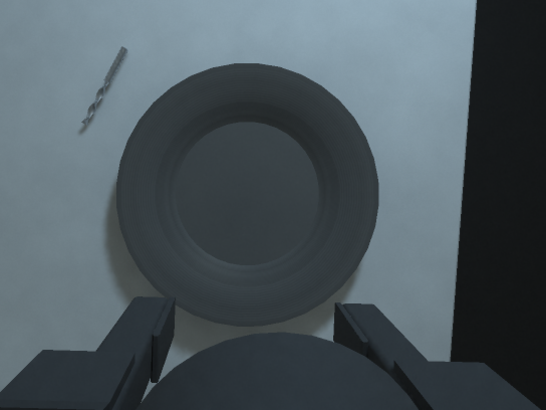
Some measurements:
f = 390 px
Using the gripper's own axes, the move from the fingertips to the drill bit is 10 centimeters left, 12 centimeters up and 13 centimeters forward.
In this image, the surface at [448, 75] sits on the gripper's right.
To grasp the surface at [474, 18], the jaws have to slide right.
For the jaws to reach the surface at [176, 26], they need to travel 5 centimeters left, 16 centimeters up and 14 centimeters forward.
